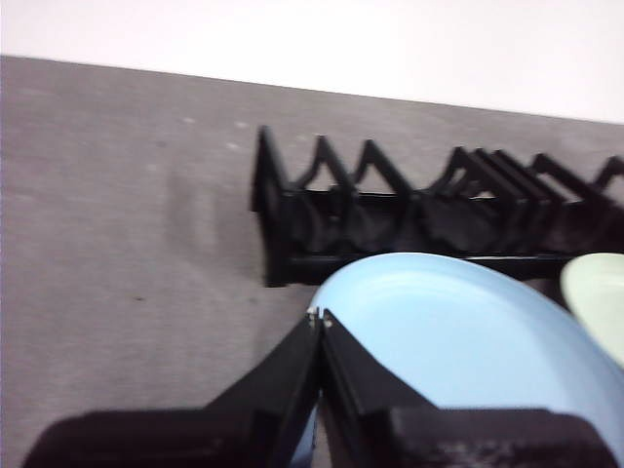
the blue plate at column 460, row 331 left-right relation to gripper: right
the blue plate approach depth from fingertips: 159 millimeters
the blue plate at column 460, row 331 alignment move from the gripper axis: 101 millimeters to the right, 104 millimeters down
